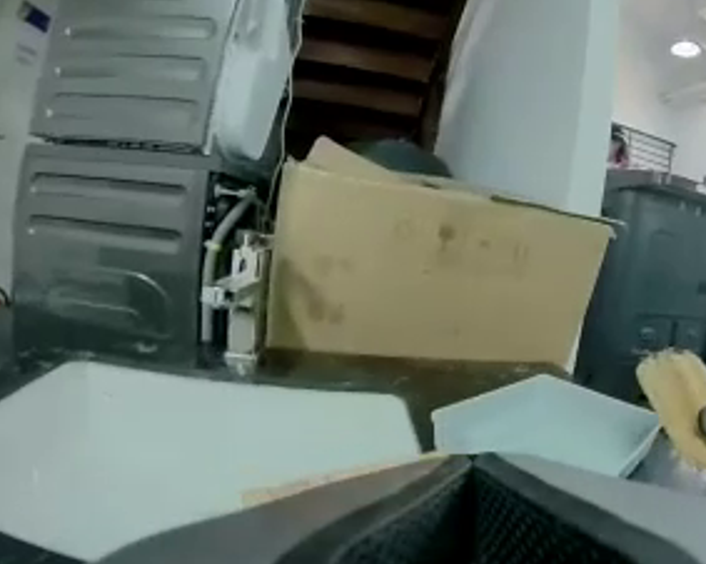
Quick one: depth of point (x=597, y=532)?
55 mm
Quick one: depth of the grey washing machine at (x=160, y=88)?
778 mm
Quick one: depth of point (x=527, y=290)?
553 mm
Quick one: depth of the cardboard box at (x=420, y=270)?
554 mm
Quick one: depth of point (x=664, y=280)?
877 mm
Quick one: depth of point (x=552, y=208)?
508 mm
